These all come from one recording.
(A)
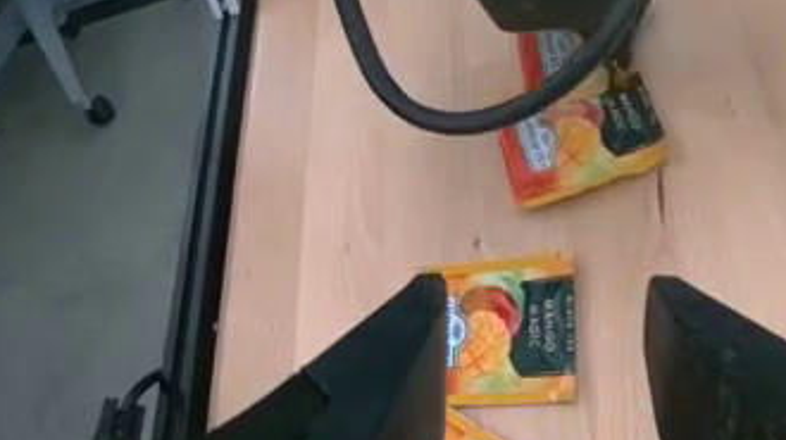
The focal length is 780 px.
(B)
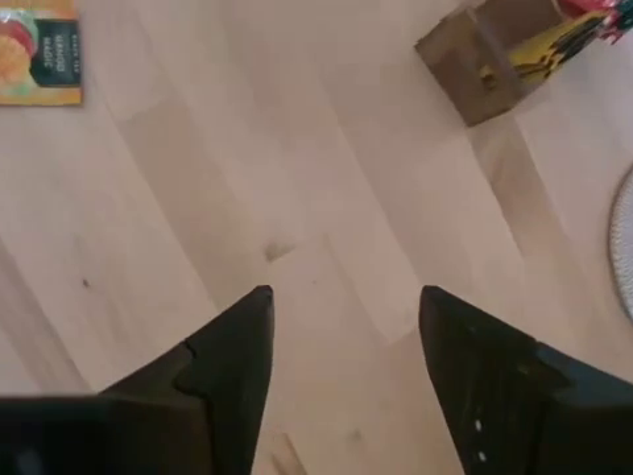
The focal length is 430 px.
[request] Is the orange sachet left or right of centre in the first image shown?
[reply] Right
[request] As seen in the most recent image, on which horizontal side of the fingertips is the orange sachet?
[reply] Left
